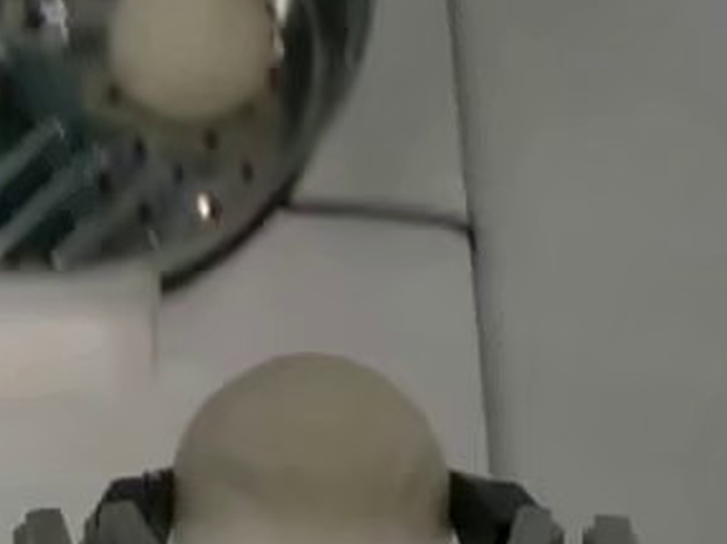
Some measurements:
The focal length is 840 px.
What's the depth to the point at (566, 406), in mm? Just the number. 529
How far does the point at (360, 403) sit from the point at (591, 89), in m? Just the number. 0.435
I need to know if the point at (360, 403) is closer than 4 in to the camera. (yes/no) no
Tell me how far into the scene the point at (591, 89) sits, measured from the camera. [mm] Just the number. 603
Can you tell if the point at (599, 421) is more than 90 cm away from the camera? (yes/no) no
